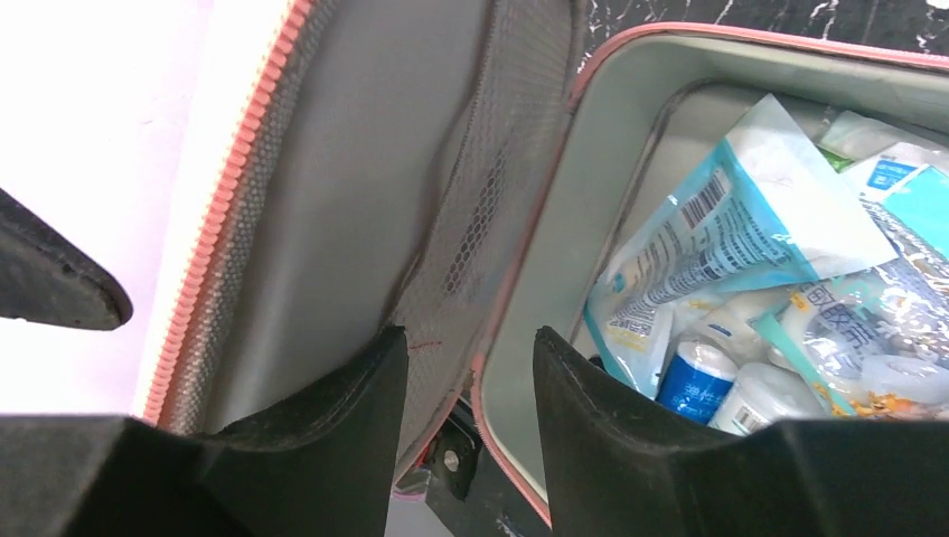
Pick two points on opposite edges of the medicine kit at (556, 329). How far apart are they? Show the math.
Actual span ≈ 25.3 cm
Endpoints: (530, 503), (600, 47)
Apparent span = sqrt((600 - 530)^2 + (503 - 47)^2) = 461 px
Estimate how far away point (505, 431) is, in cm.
30.6
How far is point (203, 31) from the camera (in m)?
0.534
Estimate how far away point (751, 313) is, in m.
0.239
